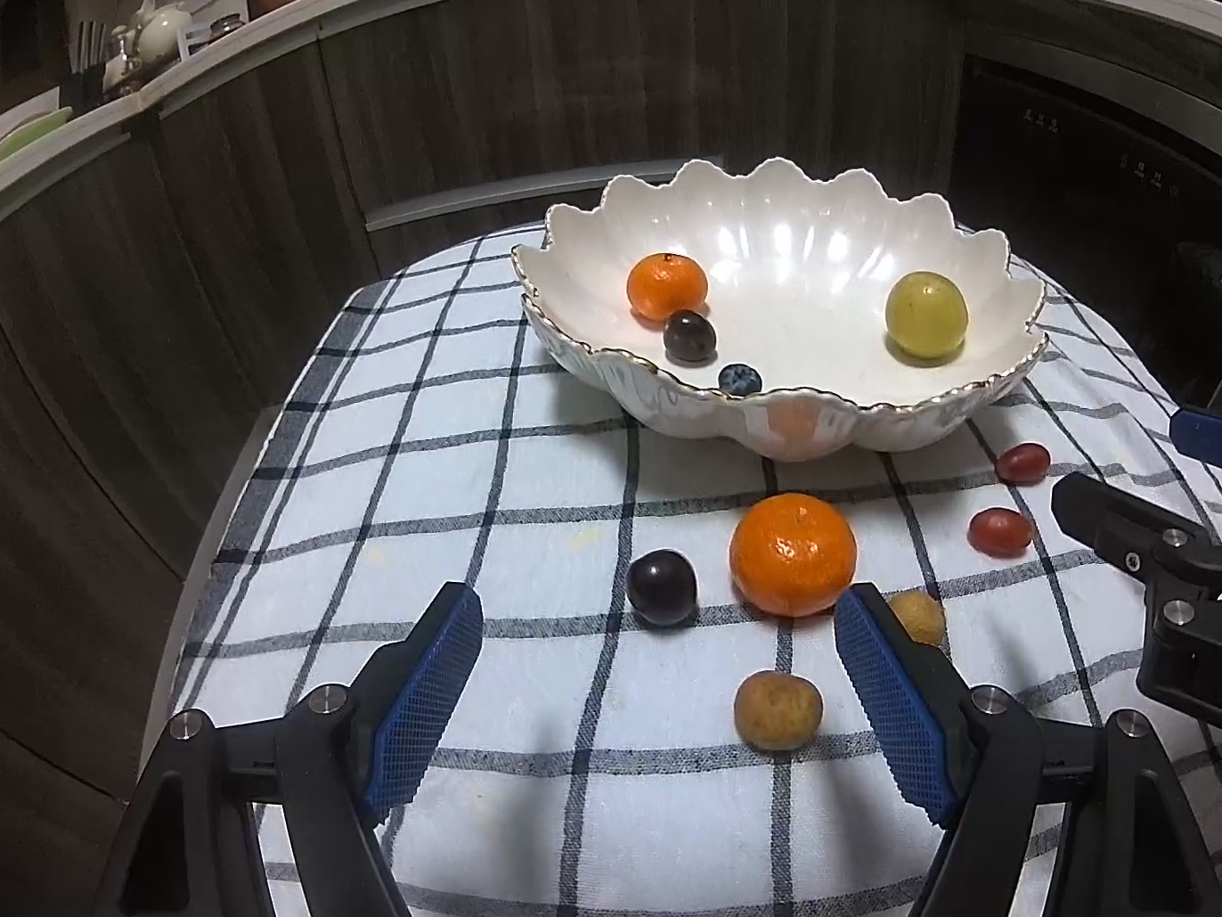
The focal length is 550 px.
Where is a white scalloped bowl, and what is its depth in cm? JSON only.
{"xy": [781, 267], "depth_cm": 36.1}
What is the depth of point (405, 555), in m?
0.213
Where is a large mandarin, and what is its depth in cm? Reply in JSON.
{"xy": [792, 554], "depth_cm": 17.0}
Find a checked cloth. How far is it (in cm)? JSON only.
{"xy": [505, 463], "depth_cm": 25.0}
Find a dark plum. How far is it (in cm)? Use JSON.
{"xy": [689, 336], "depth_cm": 27.7}
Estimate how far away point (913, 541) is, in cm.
20.7
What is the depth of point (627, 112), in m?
0.699
